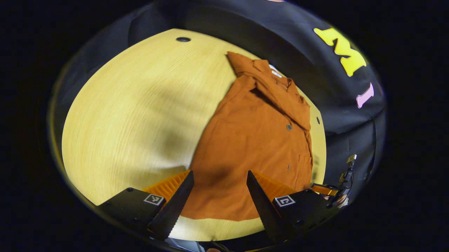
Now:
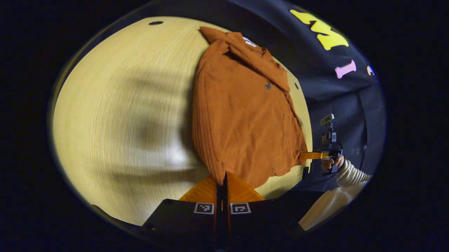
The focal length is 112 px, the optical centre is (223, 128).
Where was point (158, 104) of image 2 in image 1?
[183, 141]
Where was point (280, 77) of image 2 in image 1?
[303, 115]
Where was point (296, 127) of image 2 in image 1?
[309, 167]
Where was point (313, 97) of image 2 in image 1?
[333, 130]
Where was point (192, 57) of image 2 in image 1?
[222, 91]
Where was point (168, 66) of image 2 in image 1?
[197, 100]
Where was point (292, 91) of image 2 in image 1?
[312, 128]
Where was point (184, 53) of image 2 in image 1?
[214, 86]
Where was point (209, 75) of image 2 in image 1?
[237, 115]
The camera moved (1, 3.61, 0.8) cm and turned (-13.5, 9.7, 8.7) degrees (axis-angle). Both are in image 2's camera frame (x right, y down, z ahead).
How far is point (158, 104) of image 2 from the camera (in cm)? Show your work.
In image 1: (183, 141)
Lens distortion: too large to triangulate
Estimated depth ~ 14.2 cm
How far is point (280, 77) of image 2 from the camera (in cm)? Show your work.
In image 1: (303, 115)
Lens distortion: too large to triangulate
Estimated depth ~ 33.1 cm
